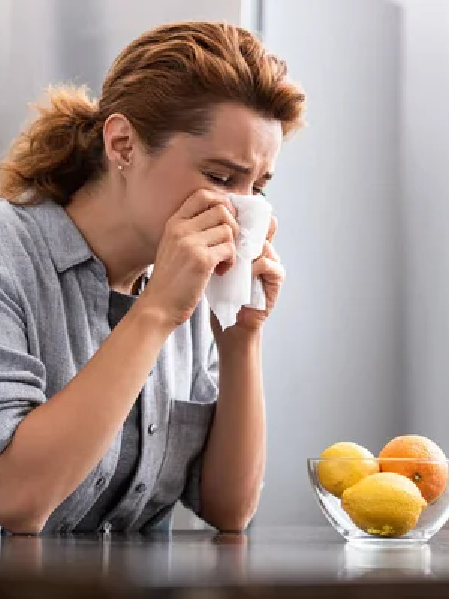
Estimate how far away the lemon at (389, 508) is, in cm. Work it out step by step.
Edges: (341, 503), (426, 503)
Real span: about 9.1 cm
Span in the image = 426 - 341 = 85 px
Focal length: about 1980 px
Depth = focal length * real span / span in the image = 1980 * 9.1 / 85 = 212.0 cm
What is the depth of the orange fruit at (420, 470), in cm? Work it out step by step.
Edges: (382, 447), (444, 490)
Real span: about 8.2 cm
Span in the image = sqrt((444 - 382)^2 + (490 - 447)^2) = 75 px
Depth = focal length * real span / span in the image = 1980 * 8.2 / 75 = 216.5 cm
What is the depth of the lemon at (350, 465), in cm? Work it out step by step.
Edges: (318, 482), (367, 449)
Real span: about 6.4 cm
Span in the image = sqrt((367 - 318)^2 + (482 - 449)^2) = 59 px
Depth = focal length * real span / span in the image = 1980 * 6.4 / 59 = 214.8 cm
